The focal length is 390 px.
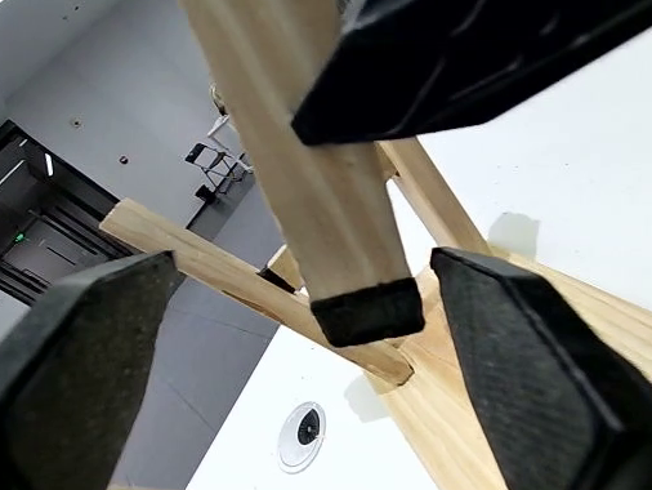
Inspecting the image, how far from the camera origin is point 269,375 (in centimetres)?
50.9

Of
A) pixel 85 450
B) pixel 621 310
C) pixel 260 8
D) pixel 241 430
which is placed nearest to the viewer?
pixel 85 450

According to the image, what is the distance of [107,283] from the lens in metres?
0.069

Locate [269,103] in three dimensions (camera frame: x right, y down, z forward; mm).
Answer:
(-13, -32, 89)

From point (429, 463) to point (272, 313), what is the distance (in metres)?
0.137

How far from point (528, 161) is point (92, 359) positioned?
43.2 cm

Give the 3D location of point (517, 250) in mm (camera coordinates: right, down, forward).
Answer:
(161, 5, 328)

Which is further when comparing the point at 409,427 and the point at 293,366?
the point at 293,366

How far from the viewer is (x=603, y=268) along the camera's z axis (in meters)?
0.259

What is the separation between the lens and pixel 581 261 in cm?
27.7

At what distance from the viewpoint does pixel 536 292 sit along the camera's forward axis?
66 millimetres

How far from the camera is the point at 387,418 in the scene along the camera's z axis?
0.311m

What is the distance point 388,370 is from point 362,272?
0.720 ft

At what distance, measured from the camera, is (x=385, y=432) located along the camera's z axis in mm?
302

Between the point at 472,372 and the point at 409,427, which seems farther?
the point at 409,427

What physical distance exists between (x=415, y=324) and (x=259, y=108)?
6.6 cm

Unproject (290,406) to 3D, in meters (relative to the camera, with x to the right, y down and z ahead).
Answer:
(-0.039, 0.177, 0.424)

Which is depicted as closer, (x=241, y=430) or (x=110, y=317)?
(x=110, y=317)

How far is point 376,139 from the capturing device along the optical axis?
0.078m

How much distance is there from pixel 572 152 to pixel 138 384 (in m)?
0.406

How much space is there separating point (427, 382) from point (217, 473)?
0.976 ft

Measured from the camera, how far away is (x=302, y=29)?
0.084 metres

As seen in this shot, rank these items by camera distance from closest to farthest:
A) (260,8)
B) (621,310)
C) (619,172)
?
1. (260,8)
2. (621,310)
3. (619,172)
